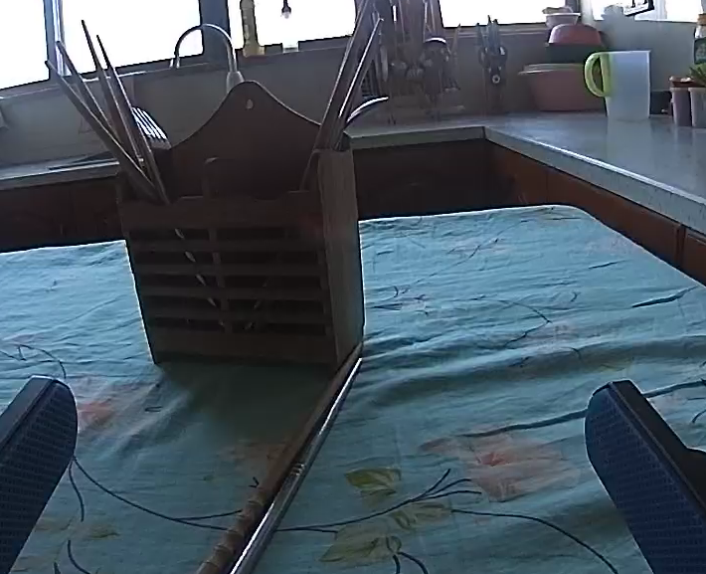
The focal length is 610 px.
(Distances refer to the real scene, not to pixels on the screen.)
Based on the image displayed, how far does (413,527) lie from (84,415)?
0.709 ft

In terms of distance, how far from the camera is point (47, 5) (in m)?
1.977

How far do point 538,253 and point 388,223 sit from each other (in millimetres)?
211

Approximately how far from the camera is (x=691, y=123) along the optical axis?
40.54 inches

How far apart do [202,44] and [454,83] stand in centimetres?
88.8

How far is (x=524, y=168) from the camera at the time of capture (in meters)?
1.102

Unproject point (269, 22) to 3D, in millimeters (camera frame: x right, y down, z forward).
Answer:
(-277, -884, 1912)

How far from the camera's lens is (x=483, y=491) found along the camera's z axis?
0.255 m

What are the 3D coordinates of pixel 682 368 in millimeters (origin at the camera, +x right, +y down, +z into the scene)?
(193, 53, 323)

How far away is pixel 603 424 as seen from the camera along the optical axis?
102 mm

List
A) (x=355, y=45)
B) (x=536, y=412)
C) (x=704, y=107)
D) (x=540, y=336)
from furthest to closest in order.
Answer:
(x=704, y=107)
(x=540, y=336)
(x=355, y=45)
(x=536, y=412)

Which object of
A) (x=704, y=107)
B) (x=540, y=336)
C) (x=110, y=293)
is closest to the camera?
(x=540, y=336)

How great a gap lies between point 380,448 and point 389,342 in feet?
0.415

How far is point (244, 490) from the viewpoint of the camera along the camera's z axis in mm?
274

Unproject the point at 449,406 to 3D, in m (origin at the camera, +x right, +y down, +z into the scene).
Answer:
(0.053, 0.066, 0.331)

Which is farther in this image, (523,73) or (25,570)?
(523,73)

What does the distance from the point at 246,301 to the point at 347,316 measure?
6.5 cm

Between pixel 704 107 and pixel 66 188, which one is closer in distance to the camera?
pixel 704 107

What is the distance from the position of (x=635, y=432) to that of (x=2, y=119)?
2.333 m

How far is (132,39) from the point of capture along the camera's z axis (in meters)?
2.053

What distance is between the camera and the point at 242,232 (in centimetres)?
37.0

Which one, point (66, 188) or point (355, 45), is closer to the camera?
point (355, 45)

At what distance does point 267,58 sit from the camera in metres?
1.868
